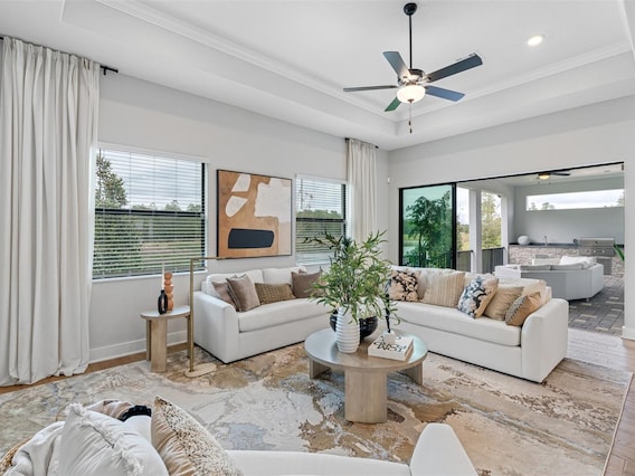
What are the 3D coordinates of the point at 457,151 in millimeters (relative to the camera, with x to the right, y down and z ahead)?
(2301, -1416, 5583)

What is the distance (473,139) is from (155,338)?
16.9ft

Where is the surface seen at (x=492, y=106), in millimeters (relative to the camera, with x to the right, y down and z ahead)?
(2361, -1768, 4586)

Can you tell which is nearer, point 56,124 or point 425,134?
point 56,124

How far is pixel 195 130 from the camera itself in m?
4.17

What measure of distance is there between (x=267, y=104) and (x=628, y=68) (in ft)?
13.0

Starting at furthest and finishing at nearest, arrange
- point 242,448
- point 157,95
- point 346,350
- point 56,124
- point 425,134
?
point 425,134, point 157,95, point 56,124, point 346,350, point 242,448

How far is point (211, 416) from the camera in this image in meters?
2.44

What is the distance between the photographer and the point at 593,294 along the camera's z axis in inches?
241

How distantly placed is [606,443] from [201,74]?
444cm

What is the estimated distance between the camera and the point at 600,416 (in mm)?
2388

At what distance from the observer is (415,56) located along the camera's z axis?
375 cm

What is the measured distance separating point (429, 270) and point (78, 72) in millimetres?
4250

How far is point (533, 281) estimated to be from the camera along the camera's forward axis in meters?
3.44

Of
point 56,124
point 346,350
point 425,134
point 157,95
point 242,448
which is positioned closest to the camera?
point 242,448

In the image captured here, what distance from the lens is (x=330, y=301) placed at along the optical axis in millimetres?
2608

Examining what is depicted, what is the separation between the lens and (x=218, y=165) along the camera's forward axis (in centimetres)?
437

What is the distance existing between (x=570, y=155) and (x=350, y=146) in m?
3.12

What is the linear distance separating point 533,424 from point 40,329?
3991 mm

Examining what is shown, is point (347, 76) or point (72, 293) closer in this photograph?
point (72, 293)

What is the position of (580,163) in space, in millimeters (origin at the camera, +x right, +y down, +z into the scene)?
(3380, -952, 4338)

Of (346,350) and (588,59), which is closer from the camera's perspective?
(346,350)

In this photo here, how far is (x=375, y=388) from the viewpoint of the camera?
2358 millimetres
